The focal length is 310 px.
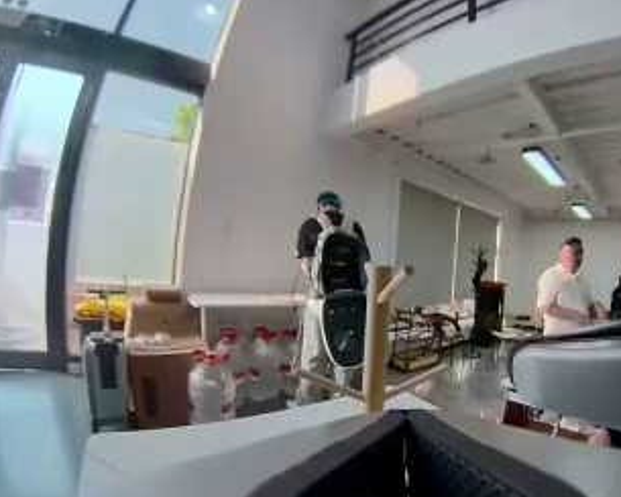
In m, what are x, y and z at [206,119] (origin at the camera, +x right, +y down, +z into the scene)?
(-0.913, -1.075, 2.586)

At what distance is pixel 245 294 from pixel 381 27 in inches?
116.66

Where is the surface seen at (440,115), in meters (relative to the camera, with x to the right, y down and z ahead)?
(1.239, -1.370, 2.741)

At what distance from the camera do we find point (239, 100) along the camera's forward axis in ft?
8.912

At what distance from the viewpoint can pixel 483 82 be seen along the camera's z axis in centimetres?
167.9

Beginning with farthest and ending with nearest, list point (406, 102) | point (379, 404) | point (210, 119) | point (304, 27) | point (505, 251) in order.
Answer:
1. point (505, 251)
2. point (304, 27)
3. point (210, 119)
4. point (406, 102)
5. point (379, 404)

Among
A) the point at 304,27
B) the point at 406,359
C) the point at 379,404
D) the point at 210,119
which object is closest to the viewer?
the point at 379,404

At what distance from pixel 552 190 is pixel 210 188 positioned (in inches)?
194.29

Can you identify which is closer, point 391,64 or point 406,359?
point 391,64

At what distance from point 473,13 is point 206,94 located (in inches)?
89.40

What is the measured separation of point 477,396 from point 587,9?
3553mm

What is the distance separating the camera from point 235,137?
8.927 feet

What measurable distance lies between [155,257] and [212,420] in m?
1.520

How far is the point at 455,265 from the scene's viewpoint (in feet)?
15.409

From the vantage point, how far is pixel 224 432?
54.9 cm

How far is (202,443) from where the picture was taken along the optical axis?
0.509 m

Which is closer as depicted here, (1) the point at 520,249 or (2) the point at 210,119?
(2) the point at 210,119

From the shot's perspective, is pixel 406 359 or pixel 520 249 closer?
pixel 406 359

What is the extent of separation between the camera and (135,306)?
6.712 ft

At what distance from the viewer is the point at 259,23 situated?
8.955ft

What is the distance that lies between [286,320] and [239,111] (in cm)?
187.0

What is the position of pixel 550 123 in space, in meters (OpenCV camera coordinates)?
(1.960, -1.118, 1.960)

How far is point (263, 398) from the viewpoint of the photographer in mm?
2318
